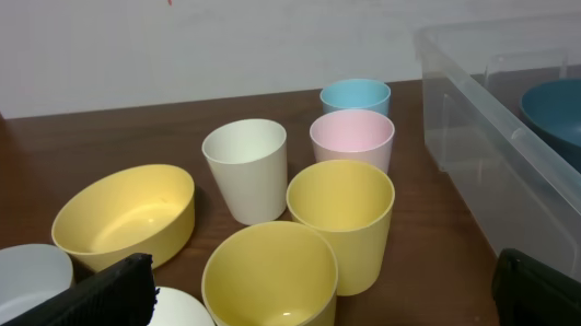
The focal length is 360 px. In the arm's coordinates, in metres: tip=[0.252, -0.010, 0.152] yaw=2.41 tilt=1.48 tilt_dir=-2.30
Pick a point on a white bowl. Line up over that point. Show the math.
White bowl: pixel (21, 275)
Spot straight below the gripper: below the picture
Offset right in the picture ≈ -0.252 m
Offset up in the picture ≈ 0.127 m
Picture right, in the arm's axes = (cos(yaw), sin(yaw)) = (cos(2.41), sin(2.41)) = (-0.744, 0.668)
Picture up, in the arm's axes = (-sin(yaw), cos(yaw)) = (-0.668, -0.744)
Move = offset right · picture right + offset up · picture up = -0.252 · (-0.744, 0.668) + 0.127 · (-0.668, -0.744) = (0.103, -0.263) m
New position = tip + move = (0.252, -0.010) + (0.103, -0.263) = (0.355, -0.273) m
Length of the move = √(0.103² + (-0.263)²) = 0.282 m
Lined up before moving (within 0.02 m)? 0.282 ≥ 0.02, so no
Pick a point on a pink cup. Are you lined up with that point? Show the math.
Pink cup: pixel (351, 132)
Spot straight below the gripper: below the picture
Offset right in the picture ≈ 0.029 m
Offset up in the picture ≈ 0.246 m
Picture right, in the arm's axes = (cos(yaw), sin(yaw)) = (cos(2.41), sin(2.41)) = (-0.744, 0.668)
Picture up, in the arm's axes = (-sin(yaw), cos(yaw)) = (-0.668, -0.744)
Move = offset right · picture right + offset up · picture up = 0.029 · (-0.744, 0.668) + 0.246 · (-0.668, -0.744) = (-0.186, -0.164) m
New position = tip + move = (0.252, -0.010) + (-0.186, -0.164) = (0.066, -0.174) m
Length of the move = √((-0.186)² + (-0.164)²) = 0.248 m
Lined up (within 0.02 m)? 0.248 ≥ 0.02, so no
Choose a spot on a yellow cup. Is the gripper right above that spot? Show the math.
Yellow cup: pixel (271, 269)
Spot straight below the gripper: below the picture
Offset right in the picture ≈ -0.038 m
Offset up in the picture ≈ 0.099 m
Picture right, in the arm's axes = (cos(yaw), sin(yaw)) = (cos(2.41), sin(2.41)) = (-0.744, 0.668)
Picture up, in the arm's axes = (-sin(yaw), cos(yaw)) = (-0.668, -0.744)
Move = offset right · picture right + offset up · picture up = -0.038 · (-0.744, 0.668) + 0.099 · (-0.668, -0.744) = (-0.038, -0.099) m
New position = tip + move = (0.252, -0.010) + (-0.038, -0.099) = (0.214, -0.109) m
Length of the move = √((-0.038)² + (-0.099)²) = 0.106 m
Lined up (within 0.02 m)? 0.106 ≥ 0.02, so no
